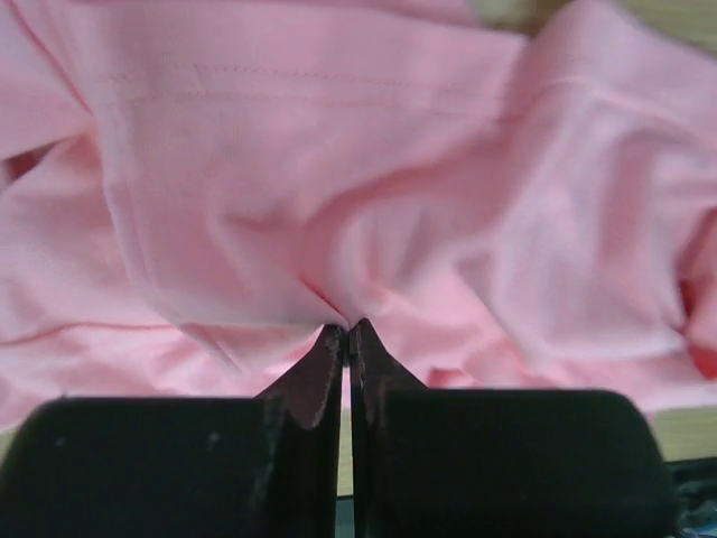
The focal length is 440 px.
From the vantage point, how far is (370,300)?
0.495 feet

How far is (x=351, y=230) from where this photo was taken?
14.0 centimetres

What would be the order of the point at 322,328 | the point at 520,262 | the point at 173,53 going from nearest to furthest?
the point at 173,53, the point at 322,328, the point at 520,262

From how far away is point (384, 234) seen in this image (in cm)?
14.3

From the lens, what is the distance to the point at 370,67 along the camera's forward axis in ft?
0.413

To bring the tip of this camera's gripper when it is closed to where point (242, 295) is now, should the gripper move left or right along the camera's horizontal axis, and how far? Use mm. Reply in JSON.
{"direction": "left", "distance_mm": 33}

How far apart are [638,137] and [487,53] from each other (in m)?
0.068

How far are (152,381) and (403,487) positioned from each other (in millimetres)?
187

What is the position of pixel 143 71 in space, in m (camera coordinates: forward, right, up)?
(0.111, -0.055, 0.051)

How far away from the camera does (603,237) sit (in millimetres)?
167

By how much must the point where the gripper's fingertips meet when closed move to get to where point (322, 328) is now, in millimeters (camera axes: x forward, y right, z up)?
(-17, -8, 1)

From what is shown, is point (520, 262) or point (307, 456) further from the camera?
point (520, 262)

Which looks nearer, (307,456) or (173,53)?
(307,456)

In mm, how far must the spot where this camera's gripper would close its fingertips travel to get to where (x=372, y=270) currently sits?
20

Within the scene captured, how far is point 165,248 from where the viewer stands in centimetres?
13.2

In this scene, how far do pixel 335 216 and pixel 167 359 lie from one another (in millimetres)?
102

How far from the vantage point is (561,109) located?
135 mm

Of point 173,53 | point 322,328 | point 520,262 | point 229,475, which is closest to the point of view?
point 229,475

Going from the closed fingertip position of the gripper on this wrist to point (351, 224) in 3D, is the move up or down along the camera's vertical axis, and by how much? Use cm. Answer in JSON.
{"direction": "up", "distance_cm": 3.3}

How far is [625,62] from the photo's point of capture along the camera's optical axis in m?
0.136

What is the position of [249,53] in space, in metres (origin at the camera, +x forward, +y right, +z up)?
(0.114, -0.029, 0.057)

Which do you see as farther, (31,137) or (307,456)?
(31,137)

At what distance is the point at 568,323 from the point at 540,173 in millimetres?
60

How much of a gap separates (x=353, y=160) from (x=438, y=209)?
32 mm

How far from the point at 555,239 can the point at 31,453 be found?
0.527 feet

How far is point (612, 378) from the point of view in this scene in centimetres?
20.1

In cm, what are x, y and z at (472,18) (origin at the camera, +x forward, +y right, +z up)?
(12.9, 3.3, 7.5)
